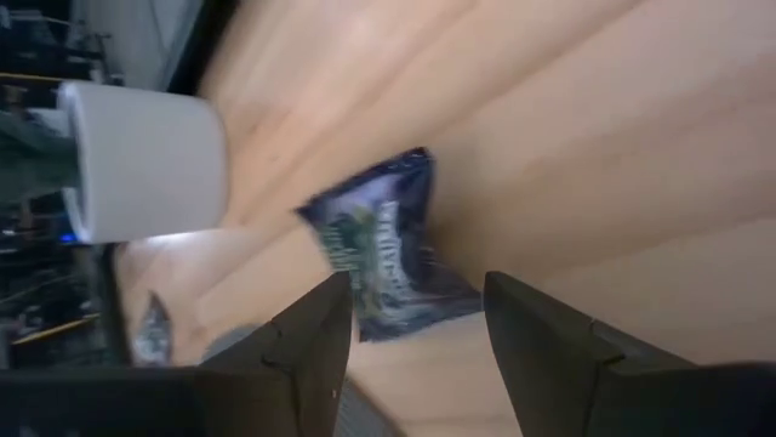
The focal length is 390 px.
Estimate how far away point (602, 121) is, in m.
0.093
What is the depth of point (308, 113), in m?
0.181
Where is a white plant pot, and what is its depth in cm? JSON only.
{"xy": [152, 193], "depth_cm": 22.5}
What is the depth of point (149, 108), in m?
0.227
